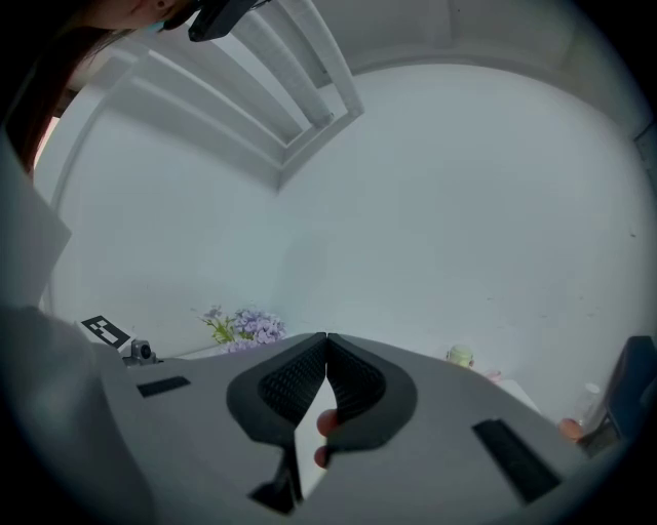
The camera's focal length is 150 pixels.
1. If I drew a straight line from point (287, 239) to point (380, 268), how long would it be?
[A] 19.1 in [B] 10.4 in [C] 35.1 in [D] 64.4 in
[A] 19.1 in
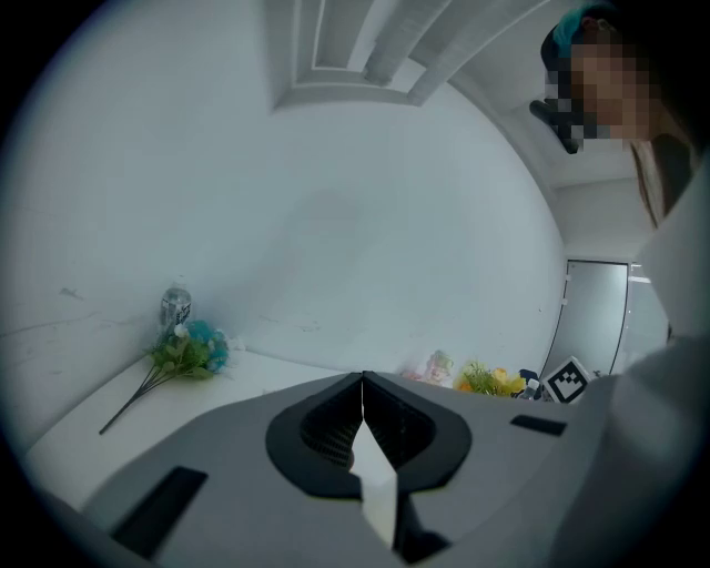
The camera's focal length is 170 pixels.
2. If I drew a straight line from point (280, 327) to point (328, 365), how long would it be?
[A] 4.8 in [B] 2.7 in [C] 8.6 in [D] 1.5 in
[C] 8.6 in
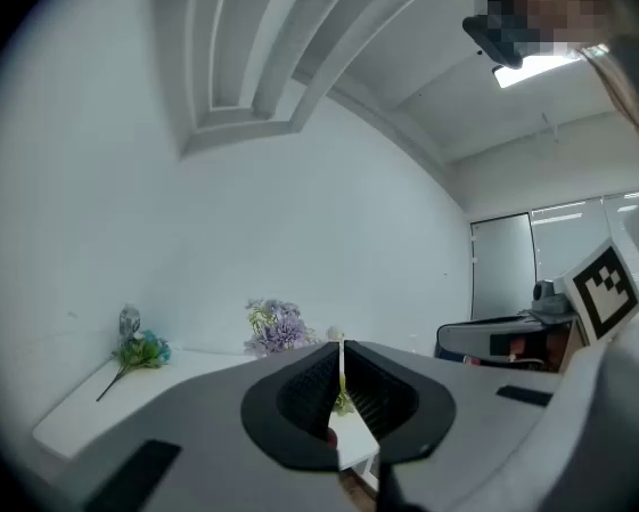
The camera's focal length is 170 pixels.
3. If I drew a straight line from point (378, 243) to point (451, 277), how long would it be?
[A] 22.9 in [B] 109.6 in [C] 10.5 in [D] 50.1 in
[D] 50.1 in
